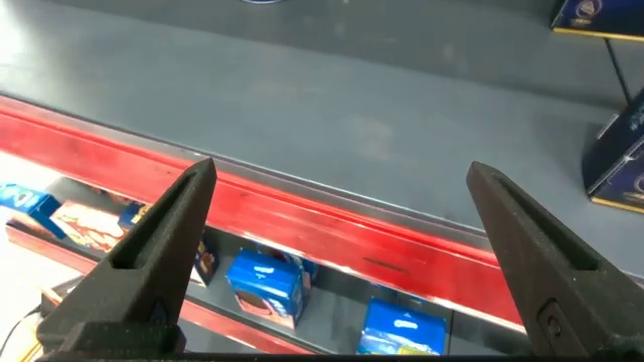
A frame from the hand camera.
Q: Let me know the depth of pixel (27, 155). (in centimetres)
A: It's about 23.9 cm away.
